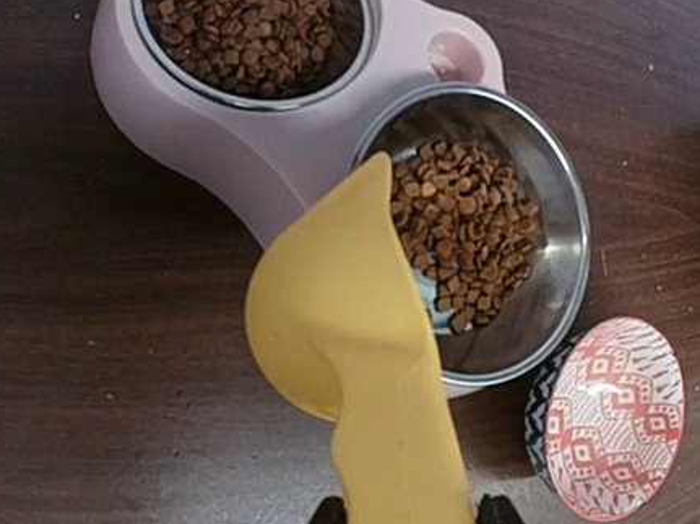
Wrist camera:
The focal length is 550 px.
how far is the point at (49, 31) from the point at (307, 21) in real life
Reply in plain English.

The straight-line distance between the point at (307, 21) and the point at (49, 31) is 13.9 centimeters.

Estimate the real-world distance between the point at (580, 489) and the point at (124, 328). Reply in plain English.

A straight line from the point at (580, 489) to the point at (124, 328) would be 25.5 centimeters long.

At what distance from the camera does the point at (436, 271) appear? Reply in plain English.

Relative to the camera, the point at (436, 271) sits at a depth of 27.1 centimeters.

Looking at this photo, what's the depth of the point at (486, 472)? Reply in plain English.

Seen from the camera, the point at (486, 472) lies at a depth of 29.7 centimeters.

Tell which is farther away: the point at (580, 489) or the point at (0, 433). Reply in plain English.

Comparing how far the point at (580, 489) and the point at (0, 433) are from the camera, the farther is the point at (580, 489).

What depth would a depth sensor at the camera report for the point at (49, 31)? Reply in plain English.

The distance from the camera to the point at (49, 31) is 24.2 centimeters.

